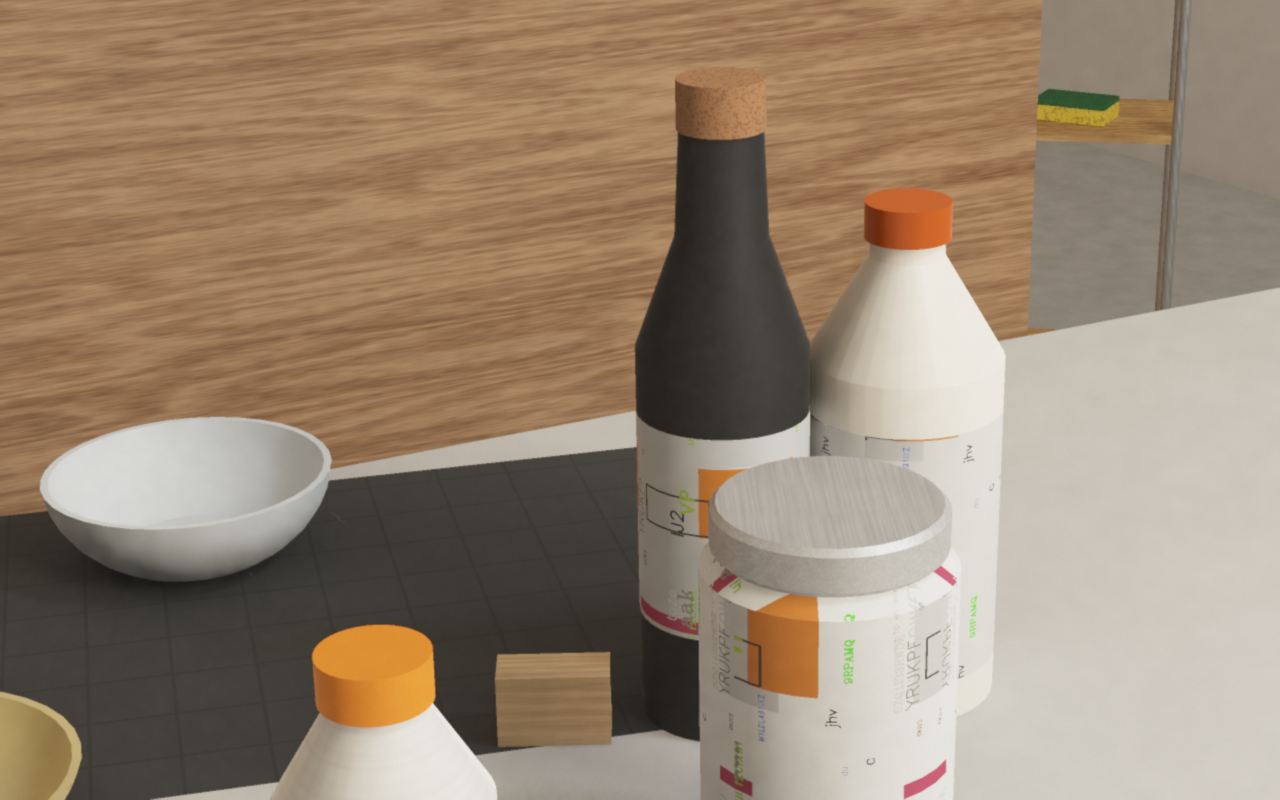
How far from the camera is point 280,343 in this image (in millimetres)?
1398

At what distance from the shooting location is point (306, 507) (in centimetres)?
92.5

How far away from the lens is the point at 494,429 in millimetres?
1481

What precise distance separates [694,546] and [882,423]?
7.6cm

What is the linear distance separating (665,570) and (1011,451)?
1.007 feet

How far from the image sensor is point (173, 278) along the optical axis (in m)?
1.35

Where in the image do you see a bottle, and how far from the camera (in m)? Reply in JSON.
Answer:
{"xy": [709, 370], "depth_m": 0.755}

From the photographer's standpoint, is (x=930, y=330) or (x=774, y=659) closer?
(x=774, y=659)

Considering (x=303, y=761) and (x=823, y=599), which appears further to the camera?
(x=823, y=599)

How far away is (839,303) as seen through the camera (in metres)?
0.79

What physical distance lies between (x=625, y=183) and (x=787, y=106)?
0.12 m

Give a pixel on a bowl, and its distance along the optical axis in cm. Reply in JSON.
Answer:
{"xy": [187, 492], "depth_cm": 99.3}

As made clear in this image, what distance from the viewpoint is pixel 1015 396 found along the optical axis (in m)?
1.11

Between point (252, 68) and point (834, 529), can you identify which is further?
point (252, 68)

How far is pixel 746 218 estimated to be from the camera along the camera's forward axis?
2.467ft

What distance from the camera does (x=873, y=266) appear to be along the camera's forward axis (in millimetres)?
782

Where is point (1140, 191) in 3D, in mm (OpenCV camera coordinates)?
(976, -407, 4466)

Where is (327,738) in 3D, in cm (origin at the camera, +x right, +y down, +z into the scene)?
(-7.8, 8.4, 57.0)

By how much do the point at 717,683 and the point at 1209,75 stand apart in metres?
4.03
